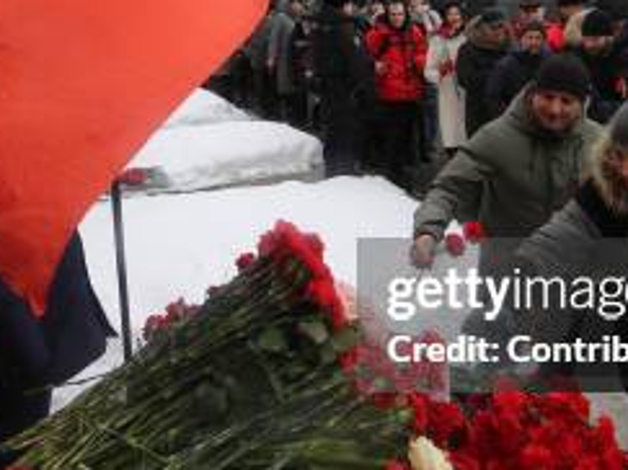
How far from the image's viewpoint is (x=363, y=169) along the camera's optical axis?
6.59m

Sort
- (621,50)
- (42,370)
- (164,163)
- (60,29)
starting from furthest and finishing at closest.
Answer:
(164,163) > (621,50) > (42,370) > (60,29)

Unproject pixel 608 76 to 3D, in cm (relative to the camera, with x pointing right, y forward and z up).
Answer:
(160, 455, 90)

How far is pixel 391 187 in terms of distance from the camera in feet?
18.8

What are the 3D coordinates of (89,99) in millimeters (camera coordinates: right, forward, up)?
(-328, 1114, 197)

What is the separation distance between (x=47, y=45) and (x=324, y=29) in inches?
209

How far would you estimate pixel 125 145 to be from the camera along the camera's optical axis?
3.75 feet

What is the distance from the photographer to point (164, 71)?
1.17 m

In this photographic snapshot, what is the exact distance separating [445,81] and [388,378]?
499cm

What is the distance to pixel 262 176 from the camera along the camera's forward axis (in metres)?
5.72

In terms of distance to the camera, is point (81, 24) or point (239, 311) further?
point (239, 311)

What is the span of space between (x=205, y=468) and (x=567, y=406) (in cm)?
62

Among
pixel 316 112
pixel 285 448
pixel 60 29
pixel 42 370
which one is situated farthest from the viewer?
pixel 316 112

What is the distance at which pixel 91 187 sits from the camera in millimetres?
1137

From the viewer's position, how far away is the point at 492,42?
535cm

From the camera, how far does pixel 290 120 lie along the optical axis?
30.1 feet

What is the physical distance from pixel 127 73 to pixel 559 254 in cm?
173

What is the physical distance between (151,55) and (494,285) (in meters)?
1.95

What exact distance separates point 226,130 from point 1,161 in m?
4.95

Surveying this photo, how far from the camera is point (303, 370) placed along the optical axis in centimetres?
152

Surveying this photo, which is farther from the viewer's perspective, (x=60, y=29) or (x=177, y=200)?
(x=177, y=200)

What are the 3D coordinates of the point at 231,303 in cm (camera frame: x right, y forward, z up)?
(-17, 158, -13)

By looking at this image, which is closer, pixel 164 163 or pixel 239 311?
pixel 239 311
